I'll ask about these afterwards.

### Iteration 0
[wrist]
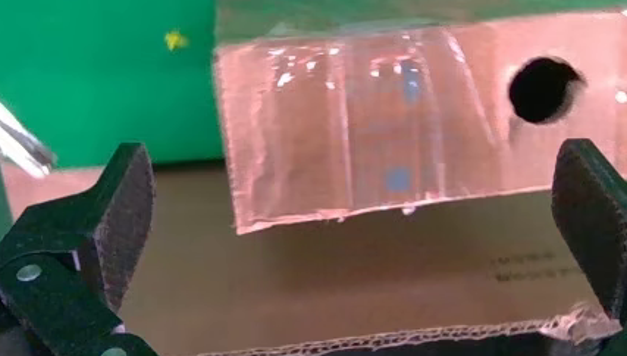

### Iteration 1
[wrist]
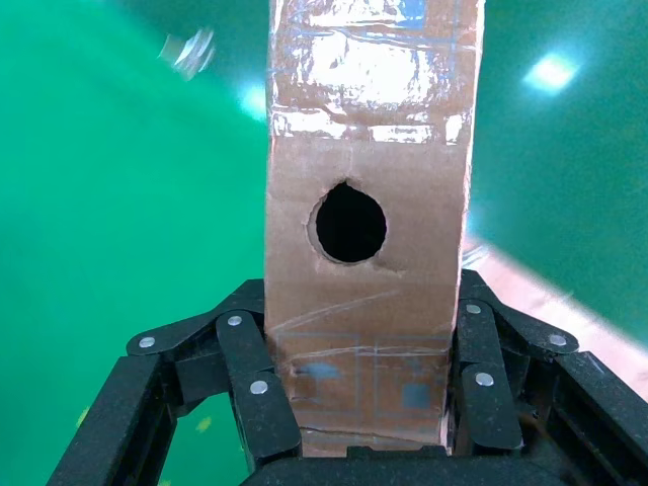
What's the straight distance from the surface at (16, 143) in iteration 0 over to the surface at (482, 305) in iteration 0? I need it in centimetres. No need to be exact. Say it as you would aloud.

thirty centimetres

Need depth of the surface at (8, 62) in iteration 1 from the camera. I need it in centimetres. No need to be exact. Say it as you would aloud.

sixty-one centimetres

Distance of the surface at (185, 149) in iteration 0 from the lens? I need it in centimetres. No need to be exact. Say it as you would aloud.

forty-one centimetres

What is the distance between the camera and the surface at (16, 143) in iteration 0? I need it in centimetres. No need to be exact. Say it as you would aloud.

forty centimetres

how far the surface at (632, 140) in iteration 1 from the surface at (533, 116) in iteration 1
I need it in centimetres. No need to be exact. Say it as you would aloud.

eleven centimetres

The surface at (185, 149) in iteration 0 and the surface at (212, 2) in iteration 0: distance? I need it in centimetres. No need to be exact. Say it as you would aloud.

ten centimetres

